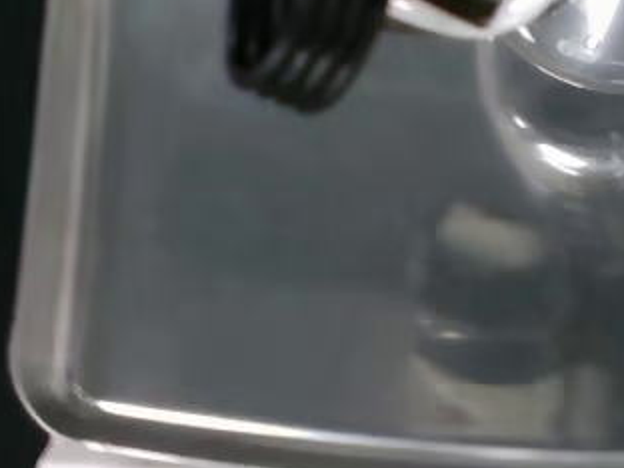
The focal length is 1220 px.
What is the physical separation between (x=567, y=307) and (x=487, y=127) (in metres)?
0.03

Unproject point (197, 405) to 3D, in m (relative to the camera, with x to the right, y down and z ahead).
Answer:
(-0.018, 0.026, 0.190)

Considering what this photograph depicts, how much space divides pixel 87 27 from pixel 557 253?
84 millimetres

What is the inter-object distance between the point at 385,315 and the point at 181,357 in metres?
0.03

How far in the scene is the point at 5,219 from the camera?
0.735 ft

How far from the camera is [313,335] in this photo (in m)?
0.19

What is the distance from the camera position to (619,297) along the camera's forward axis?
182 mm

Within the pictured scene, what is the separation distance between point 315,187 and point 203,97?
24mm

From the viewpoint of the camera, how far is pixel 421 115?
0.642 ft

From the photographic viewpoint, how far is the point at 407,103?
196 mm

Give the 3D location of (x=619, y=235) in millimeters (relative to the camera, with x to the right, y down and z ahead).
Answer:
(47, 0, 185)

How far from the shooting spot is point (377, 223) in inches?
7.58

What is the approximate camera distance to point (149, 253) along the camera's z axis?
0.20 m

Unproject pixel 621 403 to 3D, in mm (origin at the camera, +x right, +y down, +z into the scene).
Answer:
(46, 25, 178)

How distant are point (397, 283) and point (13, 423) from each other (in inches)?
3.05

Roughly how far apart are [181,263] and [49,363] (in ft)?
0.08

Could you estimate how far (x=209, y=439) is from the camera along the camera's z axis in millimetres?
188

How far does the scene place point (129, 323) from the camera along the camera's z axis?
195 millimetres
